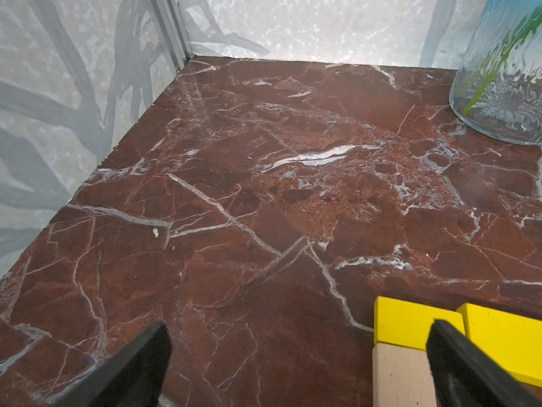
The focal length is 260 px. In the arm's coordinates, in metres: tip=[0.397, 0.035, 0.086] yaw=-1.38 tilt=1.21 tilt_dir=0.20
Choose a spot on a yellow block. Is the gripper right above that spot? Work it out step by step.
Yellow block: pixel (404, 321)
Where the gripper would land: (301, 374)
Error right in the image ≈ 0.061 m
Error up in the image ≈ 0.023 m
Image right, in the arm's axes = (cos(yaw), sin(yaw)) = (cos(-1.38), sin(-1.38)) = (0.190, -0.982)
Image up, in the arm's axes = (-sin(yaw), cos(yaw)) = (0.982, 0.190)
Move = error right · image right + error up · image up = 0.061 · (0.190, -0.982) + 0.023 · (0.982, 0.190) = (0.034, -0.056) m
Goal = tip + move = (0.397, 0.035) + (0.034, -0.056) = (0.431, -0.021) m
Distance to move = √(0.034² + (-0.056)²) = 0.066 m
Lined up (within 0.02 m)? 0.066 ≥ 0.02, so no
